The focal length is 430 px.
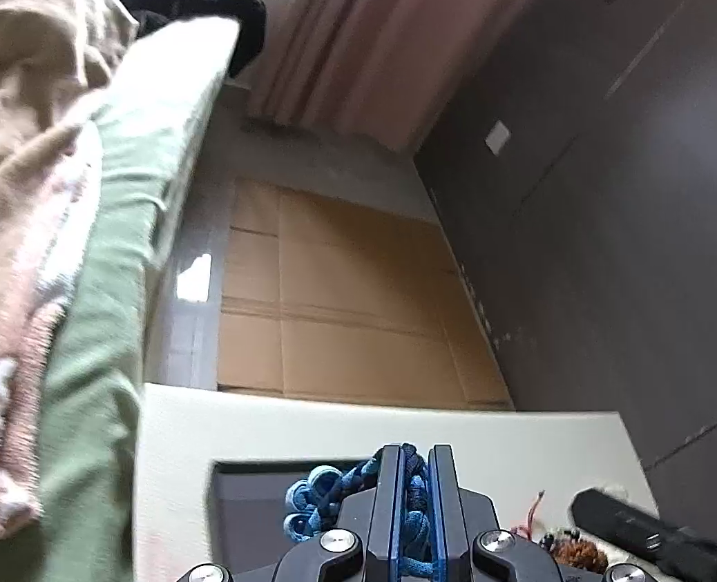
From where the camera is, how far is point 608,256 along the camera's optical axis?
0.792 m

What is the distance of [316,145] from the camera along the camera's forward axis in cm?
148.9

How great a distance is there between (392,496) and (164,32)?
87.4 cm

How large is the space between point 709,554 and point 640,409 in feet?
2.356

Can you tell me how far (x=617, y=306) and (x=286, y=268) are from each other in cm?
74.0

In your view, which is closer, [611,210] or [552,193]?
[611,210]

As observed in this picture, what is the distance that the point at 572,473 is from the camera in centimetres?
30.3

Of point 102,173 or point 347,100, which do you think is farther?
point 347,100

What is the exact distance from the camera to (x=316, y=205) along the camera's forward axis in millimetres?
1227

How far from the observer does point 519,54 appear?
1.168 meters

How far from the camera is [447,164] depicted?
1.453 m

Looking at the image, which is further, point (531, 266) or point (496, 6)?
point (496, 6)

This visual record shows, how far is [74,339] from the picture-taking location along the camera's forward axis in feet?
0.752

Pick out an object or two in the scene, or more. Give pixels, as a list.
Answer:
- blue braided bracelet (335, 493)

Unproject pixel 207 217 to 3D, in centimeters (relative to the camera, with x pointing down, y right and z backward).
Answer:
(-19.0, -38.1, -101.7)

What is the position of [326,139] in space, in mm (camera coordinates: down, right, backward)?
(-574, -132, -1544)

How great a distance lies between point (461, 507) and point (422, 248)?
122.4 centimetres

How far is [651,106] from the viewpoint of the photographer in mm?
719
